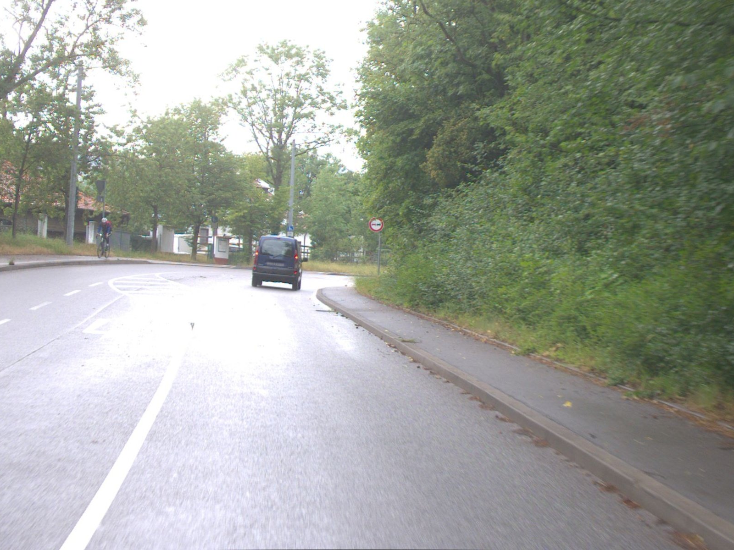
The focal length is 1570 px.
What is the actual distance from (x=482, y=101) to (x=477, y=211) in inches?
174

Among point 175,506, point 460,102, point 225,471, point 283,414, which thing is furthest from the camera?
point 460,102

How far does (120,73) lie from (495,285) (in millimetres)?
40405

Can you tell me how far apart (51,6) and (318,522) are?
56.9m

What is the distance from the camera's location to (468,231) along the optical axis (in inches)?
1388

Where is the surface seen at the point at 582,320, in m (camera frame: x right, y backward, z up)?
(2.71, -19.81, -0.57)

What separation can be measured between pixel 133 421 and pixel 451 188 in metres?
26.4

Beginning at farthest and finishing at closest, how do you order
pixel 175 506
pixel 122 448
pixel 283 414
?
pixel 283 414
pixel 122 448
pixel 175 506

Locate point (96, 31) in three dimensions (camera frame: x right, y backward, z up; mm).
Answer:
(-11422, -66248, 10229)

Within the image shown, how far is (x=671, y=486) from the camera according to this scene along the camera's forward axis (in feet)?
31.0

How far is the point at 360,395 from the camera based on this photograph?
51.3 ft

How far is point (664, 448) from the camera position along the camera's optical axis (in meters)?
11.1

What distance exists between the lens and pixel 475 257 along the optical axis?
102 feet

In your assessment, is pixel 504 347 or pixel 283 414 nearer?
pixel 283 414

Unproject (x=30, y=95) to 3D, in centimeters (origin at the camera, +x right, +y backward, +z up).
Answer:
(-1417, -6593, 750)

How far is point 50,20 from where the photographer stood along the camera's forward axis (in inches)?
2471

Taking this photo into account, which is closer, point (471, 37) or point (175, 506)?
point (175, 506)

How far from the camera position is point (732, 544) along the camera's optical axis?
7.65 metres

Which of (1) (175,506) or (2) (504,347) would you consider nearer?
(1) (175,506)

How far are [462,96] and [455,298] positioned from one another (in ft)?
31.7

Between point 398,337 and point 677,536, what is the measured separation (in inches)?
661

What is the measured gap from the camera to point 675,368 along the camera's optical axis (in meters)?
15.8

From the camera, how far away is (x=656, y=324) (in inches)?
607
